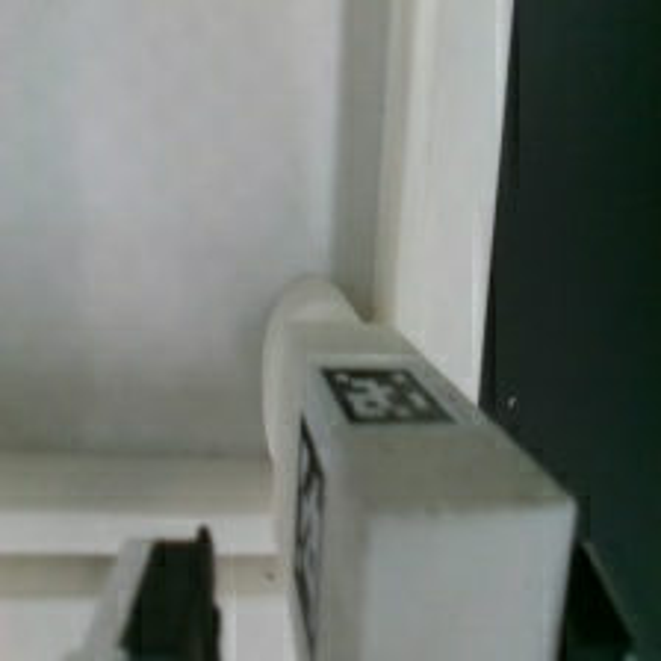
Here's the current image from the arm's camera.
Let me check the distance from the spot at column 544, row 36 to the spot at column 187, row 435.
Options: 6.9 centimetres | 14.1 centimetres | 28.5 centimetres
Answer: 14.1 centimetres
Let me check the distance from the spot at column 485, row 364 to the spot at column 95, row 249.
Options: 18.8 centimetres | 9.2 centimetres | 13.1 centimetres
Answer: 13.1 centimetres
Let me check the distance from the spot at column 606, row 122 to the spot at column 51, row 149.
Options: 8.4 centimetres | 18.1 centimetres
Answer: 18.1 centimetres
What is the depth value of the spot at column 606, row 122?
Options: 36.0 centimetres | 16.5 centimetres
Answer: 16.5 centimetres
